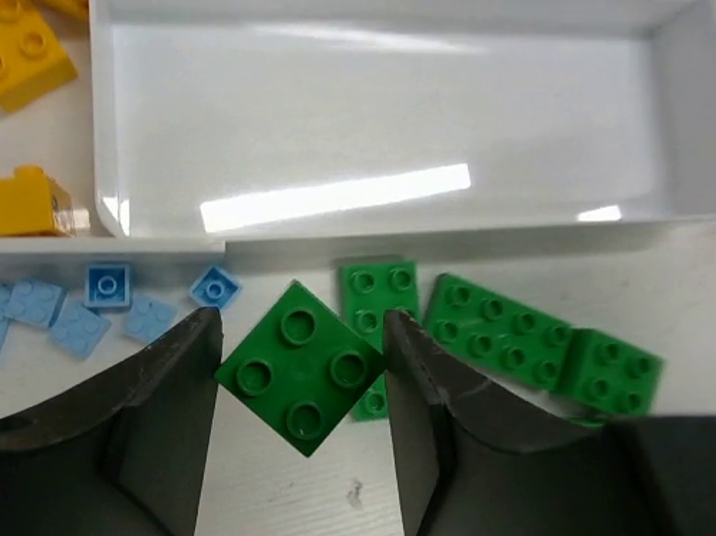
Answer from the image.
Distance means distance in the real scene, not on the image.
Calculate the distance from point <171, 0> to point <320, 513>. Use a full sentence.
Measured in 3D, the distance from point <171, 0> to point <320, 513> is 21.9 centimeters.
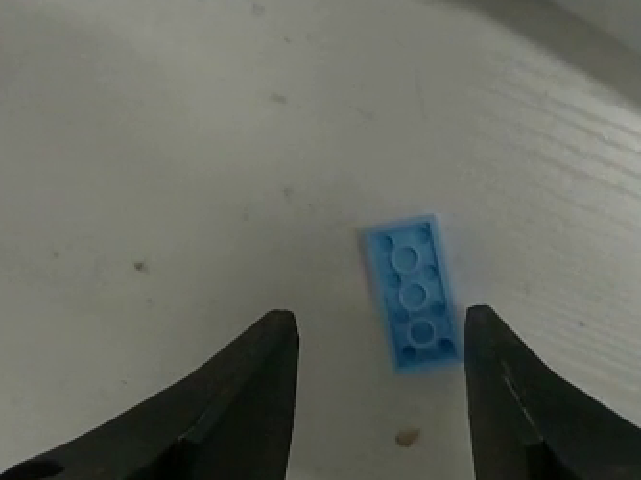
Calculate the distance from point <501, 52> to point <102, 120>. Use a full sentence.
Measured in 3D, the distance from point <501, 52> to point <102, 120> is 9.0 centimeters.
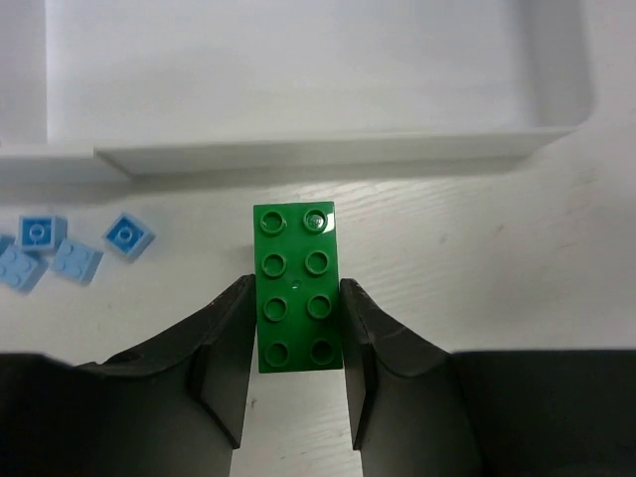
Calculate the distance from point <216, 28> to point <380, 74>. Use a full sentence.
Measured in 3D, the distance from point <216, 28> to point <380, 74> is 9.0 centimeters.
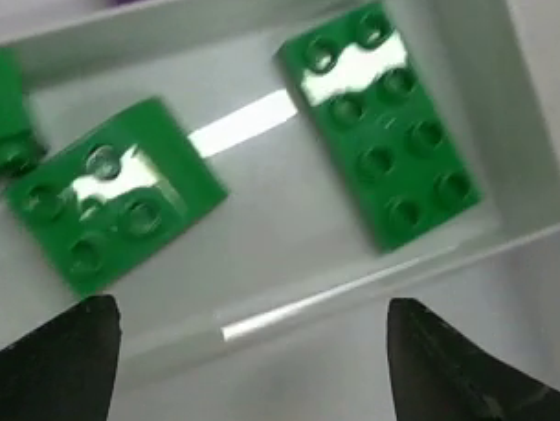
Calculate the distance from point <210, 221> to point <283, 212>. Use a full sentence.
Measured in 3D, the distance from point <210, 221> to point <283, 212> is 2.0 centimeters.
